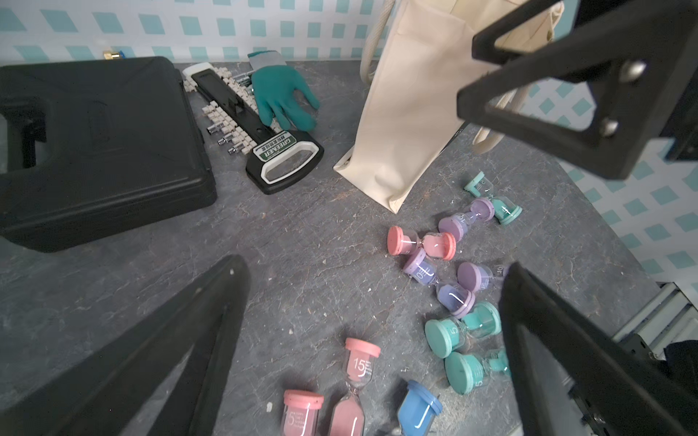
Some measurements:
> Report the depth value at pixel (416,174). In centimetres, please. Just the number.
34.5
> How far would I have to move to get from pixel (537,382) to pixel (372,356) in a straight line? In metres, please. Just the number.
0.266
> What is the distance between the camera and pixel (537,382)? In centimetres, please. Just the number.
7.3
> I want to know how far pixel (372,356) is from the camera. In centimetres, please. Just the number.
30.6
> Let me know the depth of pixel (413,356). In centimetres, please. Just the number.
34.0
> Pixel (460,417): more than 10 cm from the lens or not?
yep
